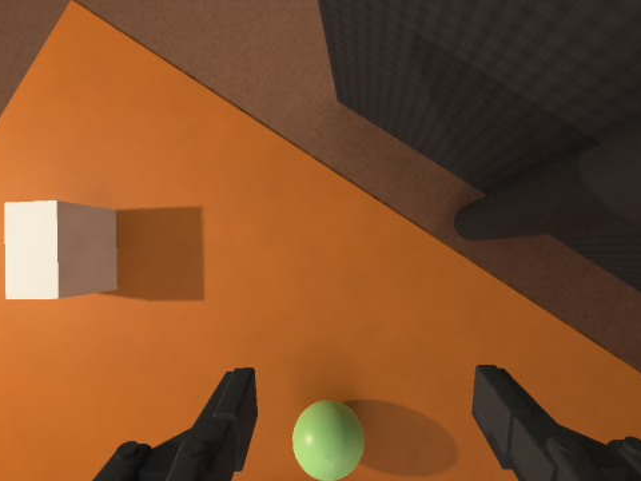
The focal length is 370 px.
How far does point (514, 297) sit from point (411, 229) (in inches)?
2.80

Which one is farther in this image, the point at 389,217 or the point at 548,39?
the point at 548,39

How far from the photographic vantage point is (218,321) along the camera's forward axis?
0.233 metres

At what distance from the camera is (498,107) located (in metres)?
0.515

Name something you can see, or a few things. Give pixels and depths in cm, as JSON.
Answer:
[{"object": "block", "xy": [59, 250], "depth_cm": 19.9}, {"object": "ball", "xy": [327, 440], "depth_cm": 18.5}]

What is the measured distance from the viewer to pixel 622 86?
35.3cm

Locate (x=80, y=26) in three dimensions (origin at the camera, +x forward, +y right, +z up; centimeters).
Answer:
(25.1, -16.1, 14.4)

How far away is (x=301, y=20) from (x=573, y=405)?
1007 millimetres

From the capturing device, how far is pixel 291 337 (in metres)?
0.227

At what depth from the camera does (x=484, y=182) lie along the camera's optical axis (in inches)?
31.84

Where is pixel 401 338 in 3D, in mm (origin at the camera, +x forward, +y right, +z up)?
(219, 49, -59)

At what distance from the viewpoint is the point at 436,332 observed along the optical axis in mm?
216

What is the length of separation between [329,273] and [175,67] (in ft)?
0.548

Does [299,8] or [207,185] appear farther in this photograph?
[299,8]

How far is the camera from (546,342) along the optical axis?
0.684ft

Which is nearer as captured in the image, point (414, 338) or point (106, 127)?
point (414, 338)

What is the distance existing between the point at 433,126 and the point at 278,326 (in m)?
0.603

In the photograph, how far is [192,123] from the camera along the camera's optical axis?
23.9cm
